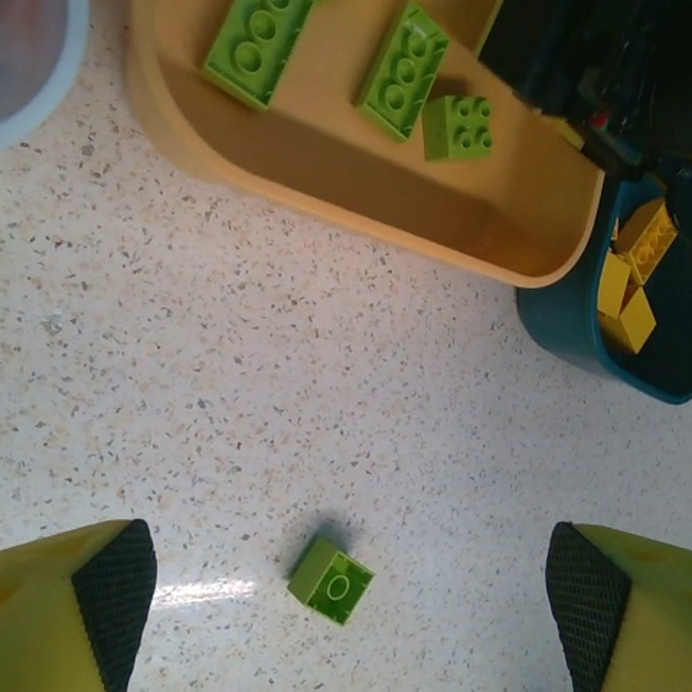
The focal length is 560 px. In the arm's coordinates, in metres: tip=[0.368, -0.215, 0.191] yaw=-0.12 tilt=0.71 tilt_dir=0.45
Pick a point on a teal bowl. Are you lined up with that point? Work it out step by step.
Teal bowl: pixel (574, 353)
Spot straight below the gripper: (109, 386)
Error right in the image ~ 0.261 m
Error up in the image ~ 0.000 m
Image right, in the arm's axes = (cos(yaw), sin(yaw)) = (cos(-0.12), sin(-0.12)) = (0.993, -0.120)
Image up, in the arm's axes = (-sin(yaw), cos(yaw)) = (0.120, 0.993)
Move = error right * image right + error up * image up = 0.261 * (0.993, -0.120) + 0.000 * (0.120, 0.993) = (0.259, -0.031) m
Goal = tip + move = (0.368, -0.215) + (0.259, -0.031) = (0.627, -0.246) m
Length of the move = sqrt(0.259**2 + (-0.031)**2) = 0.261 m
Lined up (within 0.02 m)? 0.261 >= 0.02, so no
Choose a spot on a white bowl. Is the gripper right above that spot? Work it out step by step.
White bowl: pixel (19, 101)
Spot straight below the gripper: (109, 386)
Error right in the image ~ -0.034 m
Error up in the image ~ 0.097 m
Image right, in the arm's axes = (cos(yaw), sin(yaw)) = (cos(-0.12), sin(-0.12)) = (0.993, -0.120)
Image up, in the arm's axes = (-sin(yaw), cos(yaw)) = (0.120, 0.993)
Move = error right * image right + error up * image up = -0.034 * (0.993, -0.120) + 0.097 * (0.120, 0.993) = (-0.022, 0.100) m
Goal = tip + move = (0.368, -0.215) + (-0.022, 0.100) = (0.346, -0.115) m
Length of the move = sqrt((-0.022)**2 + 0.100**2) = 0.102 m
Lined up (within 0.02 m)? 0.102 >= 0.02, so no
